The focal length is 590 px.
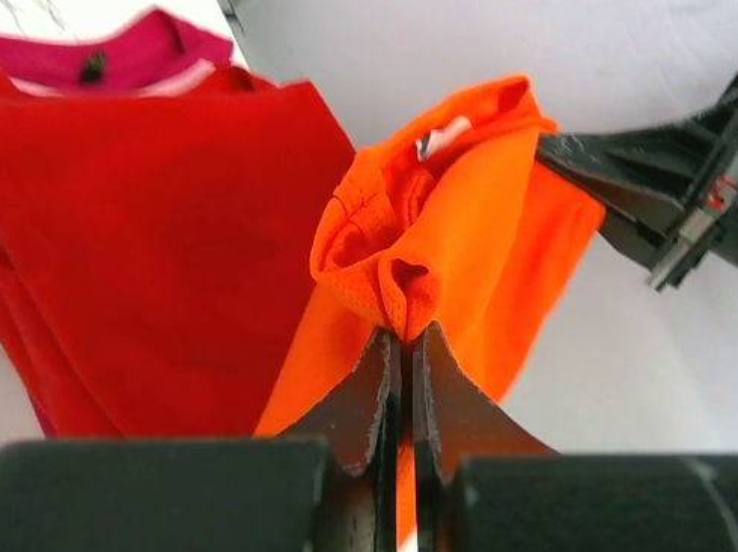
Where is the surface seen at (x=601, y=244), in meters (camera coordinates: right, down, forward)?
(0.168, -0.023, 0.413)

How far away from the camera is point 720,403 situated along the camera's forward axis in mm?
398

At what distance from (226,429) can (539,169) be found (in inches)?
7.43

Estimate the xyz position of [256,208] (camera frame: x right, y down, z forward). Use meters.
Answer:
(-0.052, -0.032, 0.282)

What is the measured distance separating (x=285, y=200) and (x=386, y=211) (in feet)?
0.51

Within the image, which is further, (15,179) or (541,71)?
(541,71)

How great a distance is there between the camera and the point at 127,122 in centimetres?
24.0

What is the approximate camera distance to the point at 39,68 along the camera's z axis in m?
0.29

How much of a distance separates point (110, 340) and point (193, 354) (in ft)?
0.10

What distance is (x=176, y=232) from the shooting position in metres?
0.24

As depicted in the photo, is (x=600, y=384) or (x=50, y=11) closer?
(x=50, y=11)

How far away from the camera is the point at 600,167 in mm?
280

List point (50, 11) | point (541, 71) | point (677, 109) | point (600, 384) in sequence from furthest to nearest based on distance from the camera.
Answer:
point (600, 384) → point (541, 71) → point (677, 109) → point (50, 11)

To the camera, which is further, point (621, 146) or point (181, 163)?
point (621, 146)

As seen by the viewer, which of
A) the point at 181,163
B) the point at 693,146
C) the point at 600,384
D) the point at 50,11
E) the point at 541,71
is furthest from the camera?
the point at 600,384

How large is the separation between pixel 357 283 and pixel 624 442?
383 millimetres

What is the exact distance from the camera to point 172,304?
0.23 metres

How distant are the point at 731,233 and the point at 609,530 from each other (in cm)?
29.0

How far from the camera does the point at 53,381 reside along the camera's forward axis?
19.9cm

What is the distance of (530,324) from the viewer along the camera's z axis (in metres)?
0.27

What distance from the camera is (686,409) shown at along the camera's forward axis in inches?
16.15

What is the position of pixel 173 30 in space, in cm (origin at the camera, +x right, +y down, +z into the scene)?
(-12.2, -15.5, 37.6)

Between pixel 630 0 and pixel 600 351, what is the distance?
0.25 metres
